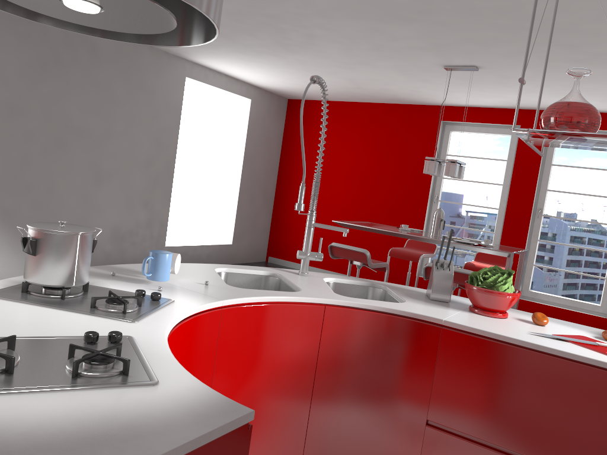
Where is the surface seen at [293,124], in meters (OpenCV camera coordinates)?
(-0.15, -1.61, 8.19)

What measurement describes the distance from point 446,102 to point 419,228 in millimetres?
1672

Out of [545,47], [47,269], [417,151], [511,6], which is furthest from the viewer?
[417,151]

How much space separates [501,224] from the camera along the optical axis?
6.66 meters

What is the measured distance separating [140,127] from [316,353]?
181 inches

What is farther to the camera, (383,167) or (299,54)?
(383,167)

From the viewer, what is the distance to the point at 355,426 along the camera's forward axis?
212 centimetres

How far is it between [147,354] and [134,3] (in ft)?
2.59

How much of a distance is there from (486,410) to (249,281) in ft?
3.78

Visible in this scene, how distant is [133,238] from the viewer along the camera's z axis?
6.13 metres

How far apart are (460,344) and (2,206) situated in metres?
4.41

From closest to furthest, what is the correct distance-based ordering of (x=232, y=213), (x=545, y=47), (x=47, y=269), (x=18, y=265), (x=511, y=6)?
(x=47, y=269)
(x=511, y=6)
(x=545, y=47)
(x=18, y=265)
(x=232, y=213)

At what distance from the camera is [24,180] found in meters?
4.92

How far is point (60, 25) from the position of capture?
4.92 ft

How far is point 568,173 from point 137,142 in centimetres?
506

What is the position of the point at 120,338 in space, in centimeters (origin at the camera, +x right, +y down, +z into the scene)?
(-43, 26, 122)

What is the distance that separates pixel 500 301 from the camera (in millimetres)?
2127

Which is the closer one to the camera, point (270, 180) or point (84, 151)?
point (84, 151)

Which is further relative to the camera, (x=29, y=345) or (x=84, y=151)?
(x=84, y=151)

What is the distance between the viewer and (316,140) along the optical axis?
7974 millimetres

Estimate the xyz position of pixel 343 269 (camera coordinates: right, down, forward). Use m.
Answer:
(0.59, 0.61, 7.72)

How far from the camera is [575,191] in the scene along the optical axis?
623 centimetres

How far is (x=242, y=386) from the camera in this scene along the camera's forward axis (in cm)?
194
